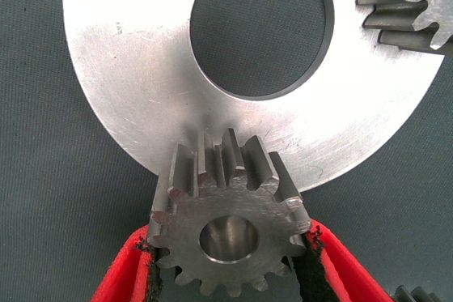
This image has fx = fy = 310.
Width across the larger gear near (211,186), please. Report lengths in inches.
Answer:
I'd say 1.5 in.
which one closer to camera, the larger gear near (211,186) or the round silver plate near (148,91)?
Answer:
the larger gear
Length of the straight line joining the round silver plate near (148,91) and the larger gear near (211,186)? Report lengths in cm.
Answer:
About 5.4 cm apart.
